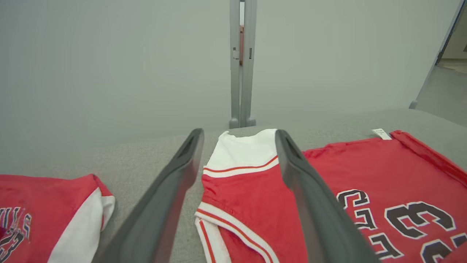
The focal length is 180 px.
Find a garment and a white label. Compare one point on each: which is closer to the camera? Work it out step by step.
Garment: pixel (57, 210), depth ≈ 16.6 cm
White label: pixel (380, 132), depth ≈ 36.7 cm
Depths: 16.6 < 36.7
Answer: garment
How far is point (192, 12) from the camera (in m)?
0.515
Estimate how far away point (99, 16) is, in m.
0.465
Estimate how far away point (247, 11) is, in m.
0.543
